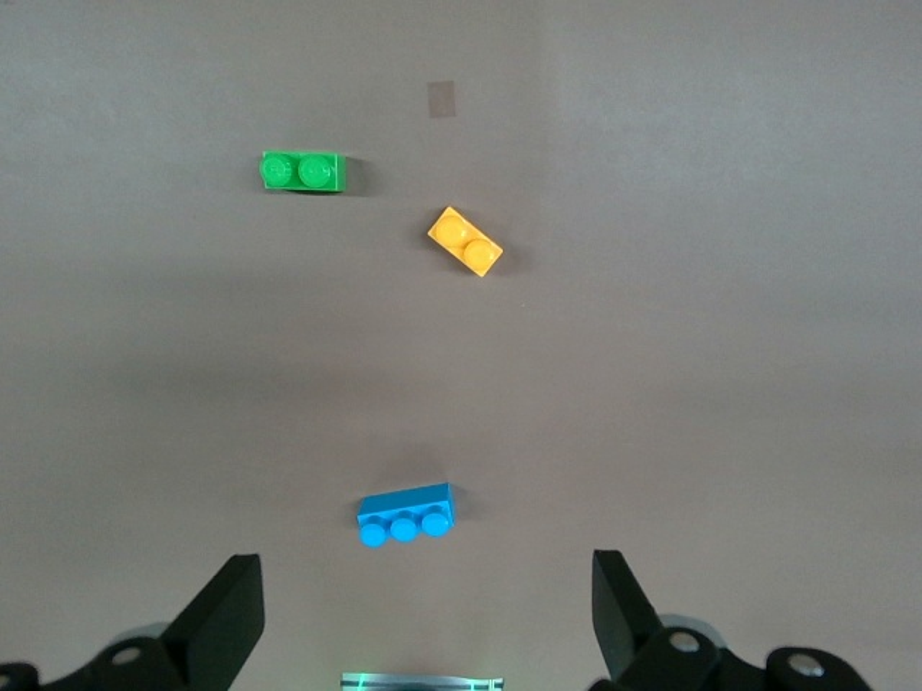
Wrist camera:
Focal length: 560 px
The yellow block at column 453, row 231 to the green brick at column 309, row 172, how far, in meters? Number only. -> 0.129
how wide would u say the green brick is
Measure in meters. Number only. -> 0.032
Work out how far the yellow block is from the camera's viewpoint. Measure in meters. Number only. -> 0.485
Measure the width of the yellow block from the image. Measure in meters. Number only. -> 0.031
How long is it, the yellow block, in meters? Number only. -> 0.060
